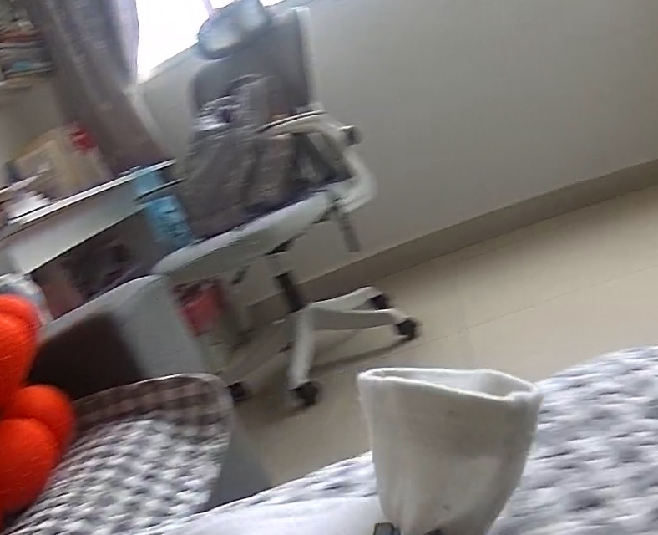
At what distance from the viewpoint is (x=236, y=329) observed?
2.287 m

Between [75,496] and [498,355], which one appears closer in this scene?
[75,496]

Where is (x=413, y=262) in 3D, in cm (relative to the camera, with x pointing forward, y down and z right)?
(227.8, -1.9, 30.9)

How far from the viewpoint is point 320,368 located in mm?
1719

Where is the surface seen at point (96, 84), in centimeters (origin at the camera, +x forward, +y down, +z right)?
(208.4, -68.7, -84.2)

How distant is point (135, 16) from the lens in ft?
6.778

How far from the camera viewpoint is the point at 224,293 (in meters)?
2.237

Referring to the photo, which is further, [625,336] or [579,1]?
[579,1]

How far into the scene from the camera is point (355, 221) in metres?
2.307

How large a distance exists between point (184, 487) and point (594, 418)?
19.57 inches

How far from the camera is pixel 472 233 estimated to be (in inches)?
87.80

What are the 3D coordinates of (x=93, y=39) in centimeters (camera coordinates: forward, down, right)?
(201.5, -83.7, -84.3)

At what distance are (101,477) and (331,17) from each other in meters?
1.880

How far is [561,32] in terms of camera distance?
6.631 feet

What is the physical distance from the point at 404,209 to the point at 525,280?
664 mm

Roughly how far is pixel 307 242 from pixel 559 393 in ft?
6.433

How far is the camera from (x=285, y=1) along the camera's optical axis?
2.130 metres

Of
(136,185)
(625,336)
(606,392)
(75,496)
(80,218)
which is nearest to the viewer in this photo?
(606,392)

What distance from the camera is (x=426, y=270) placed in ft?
7.080

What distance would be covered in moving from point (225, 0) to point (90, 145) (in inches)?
28.09

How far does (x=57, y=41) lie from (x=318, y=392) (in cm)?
159.9

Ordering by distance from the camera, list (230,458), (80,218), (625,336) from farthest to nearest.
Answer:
(80,218) → (625,336) → (230,458)

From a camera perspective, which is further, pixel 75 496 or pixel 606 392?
pixel 75 496
